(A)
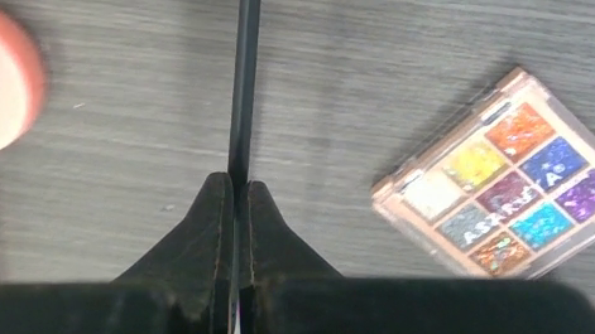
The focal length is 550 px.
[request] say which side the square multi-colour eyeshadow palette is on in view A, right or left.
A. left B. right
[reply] B
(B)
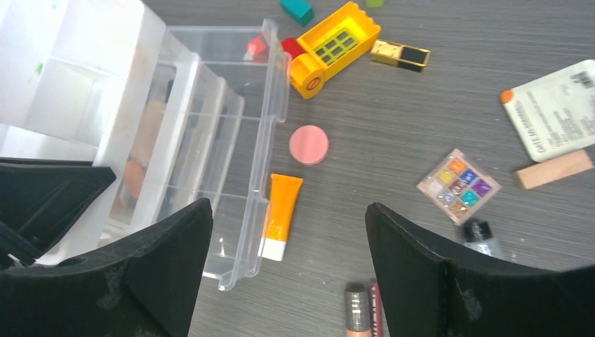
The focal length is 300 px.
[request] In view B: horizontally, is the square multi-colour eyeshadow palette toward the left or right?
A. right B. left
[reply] A
